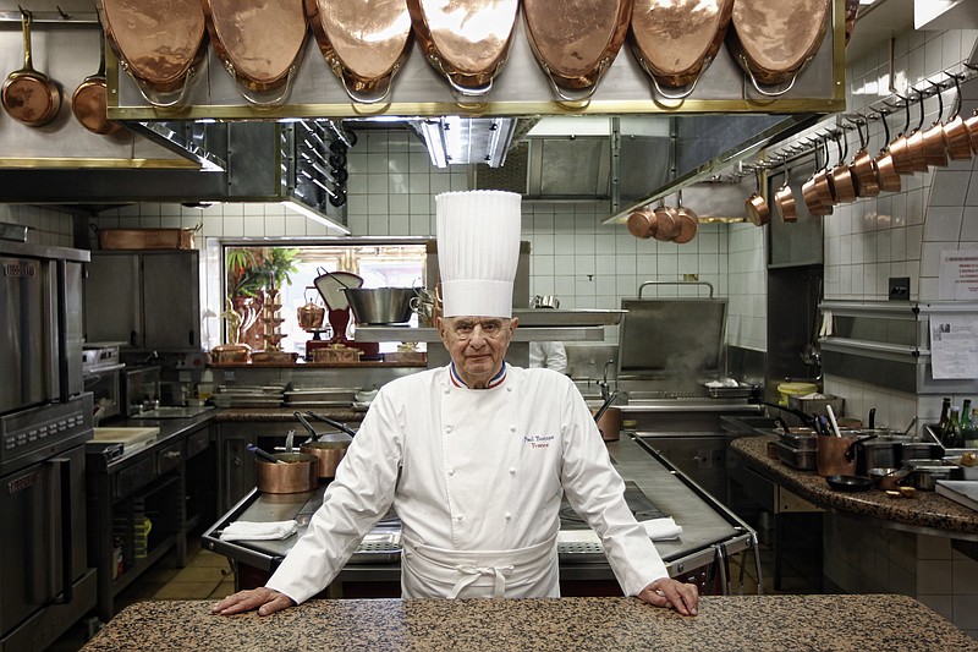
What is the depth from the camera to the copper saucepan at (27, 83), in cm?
274.2
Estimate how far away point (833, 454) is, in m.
3.691
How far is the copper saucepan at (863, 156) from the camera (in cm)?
372.7
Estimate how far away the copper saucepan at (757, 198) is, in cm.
509.4
